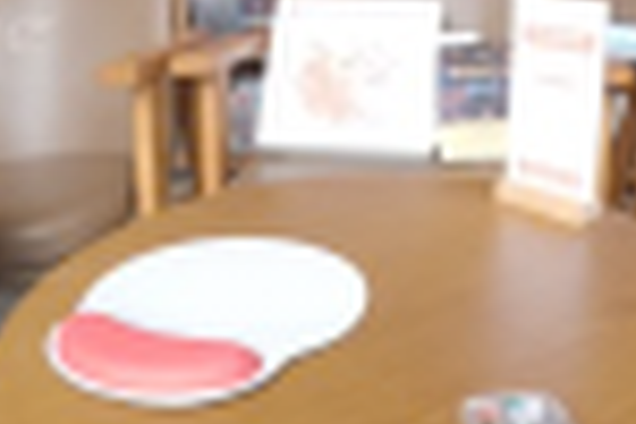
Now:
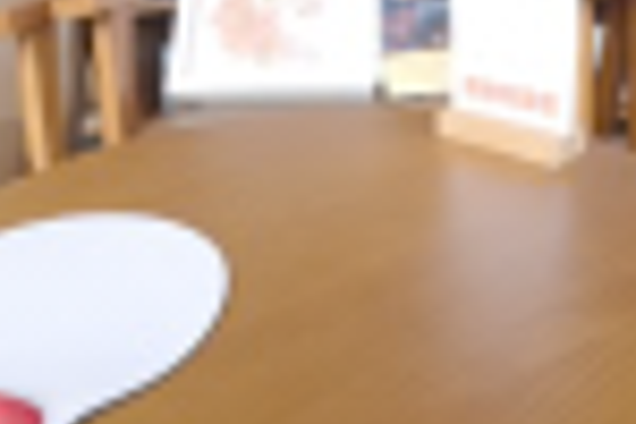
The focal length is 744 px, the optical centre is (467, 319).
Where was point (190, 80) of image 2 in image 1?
[275, 133]
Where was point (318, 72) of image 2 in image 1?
[384, 134]
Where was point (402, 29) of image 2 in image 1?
[454, 103]
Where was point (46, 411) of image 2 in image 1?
[263, 353]
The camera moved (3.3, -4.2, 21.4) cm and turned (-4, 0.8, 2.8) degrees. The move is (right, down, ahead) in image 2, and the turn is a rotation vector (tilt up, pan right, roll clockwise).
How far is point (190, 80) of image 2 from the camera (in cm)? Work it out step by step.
Same point in image 1: (275, 133)
Lens distortion: too large to triangulate
Depth by eye ≈ 96.4 cm
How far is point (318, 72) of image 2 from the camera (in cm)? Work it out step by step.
Same point in image 1: (384, 134)
Lens distortion: too large to triangulate
Depth by eye ≈ 97.7 cm
